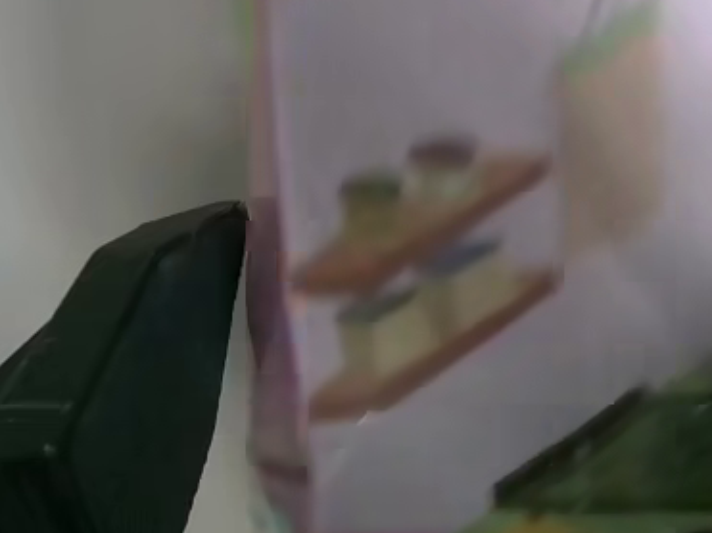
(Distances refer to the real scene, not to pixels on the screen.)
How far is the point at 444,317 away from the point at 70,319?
0.034m

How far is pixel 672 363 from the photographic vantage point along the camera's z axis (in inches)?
2.86

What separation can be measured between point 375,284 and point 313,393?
0.49 inches

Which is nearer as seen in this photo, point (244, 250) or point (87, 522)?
point (87, 522)

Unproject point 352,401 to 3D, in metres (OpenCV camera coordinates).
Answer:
(0.000, 0.013, 0.076)

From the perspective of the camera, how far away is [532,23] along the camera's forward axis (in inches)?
2.65

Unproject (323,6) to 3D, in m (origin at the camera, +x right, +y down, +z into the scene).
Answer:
(-0.003, -0.025, 0.070)

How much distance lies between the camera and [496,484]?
0.075 m

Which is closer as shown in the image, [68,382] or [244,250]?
[68,382]

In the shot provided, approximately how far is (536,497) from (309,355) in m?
0.026

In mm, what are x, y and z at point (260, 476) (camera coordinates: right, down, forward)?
(-10, 22, 82)

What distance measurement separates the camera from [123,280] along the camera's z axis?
0.075m

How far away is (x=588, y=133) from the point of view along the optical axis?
0.069 metres

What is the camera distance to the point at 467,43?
68mm

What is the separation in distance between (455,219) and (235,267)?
0.108 ft

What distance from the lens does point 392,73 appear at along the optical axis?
0.230 ft

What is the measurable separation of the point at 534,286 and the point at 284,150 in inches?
1.09

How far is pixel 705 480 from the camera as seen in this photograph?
0.243 ft

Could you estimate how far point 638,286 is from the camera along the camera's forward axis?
0.072 meters
